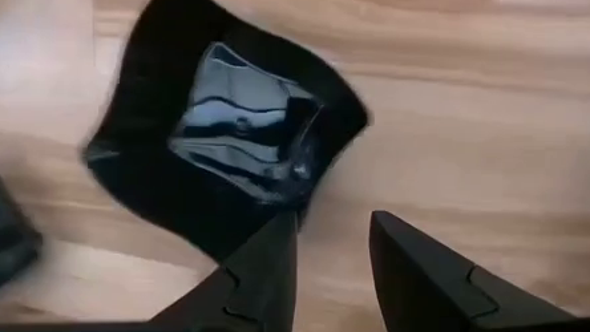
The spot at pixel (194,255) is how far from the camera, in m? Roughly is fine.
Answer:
Approximately 0.21 m.
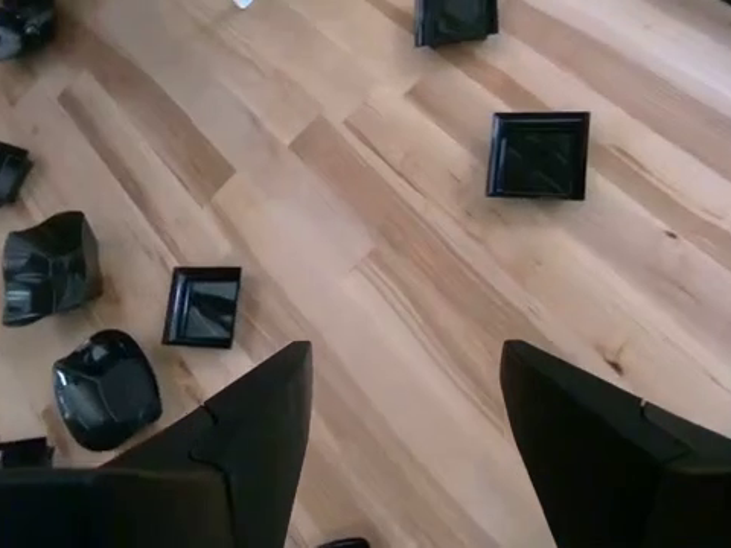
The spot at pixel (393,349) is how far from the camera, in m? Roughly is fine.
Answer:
Approximately 0.34 m.
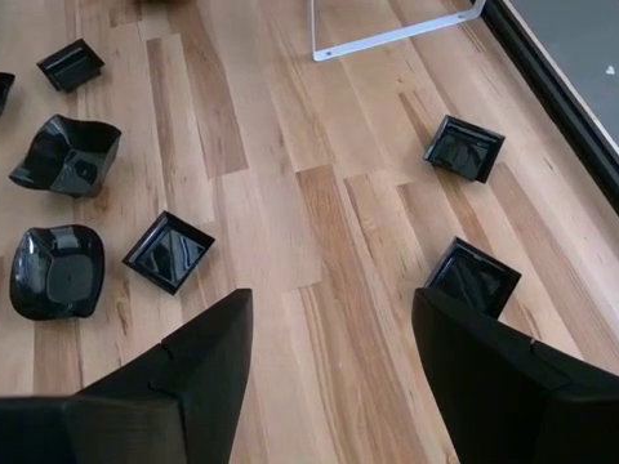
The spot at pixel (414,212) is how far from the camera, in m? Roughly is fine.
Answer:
Approximately 0.40 m.
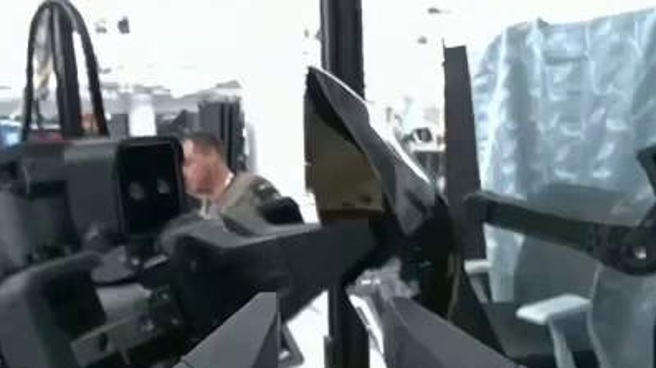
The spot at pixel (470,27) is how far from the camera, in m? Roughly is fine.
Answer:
Approximately 2.36 m.
